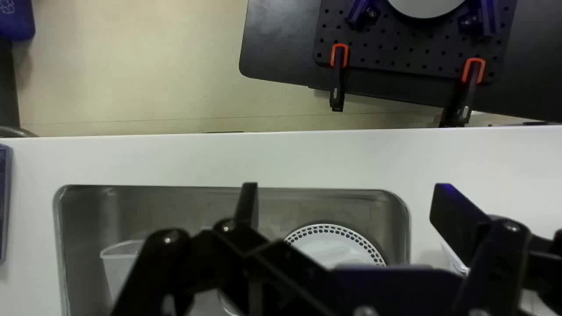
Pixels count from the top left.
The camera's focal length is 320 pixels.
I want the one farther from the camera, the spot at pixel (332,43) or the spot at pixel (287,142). spot at pixel (332,43)
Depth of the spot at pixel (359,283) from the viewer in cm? 8.6
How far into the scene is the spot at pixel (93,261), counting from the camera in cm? 73.3
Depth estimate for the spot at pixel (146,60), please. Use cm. 135.4
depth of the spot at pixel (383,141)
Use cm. 54.8
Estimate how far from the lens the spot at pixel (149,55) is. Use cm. 135.0
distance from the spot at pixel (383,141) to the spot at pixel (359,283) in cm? 48.9
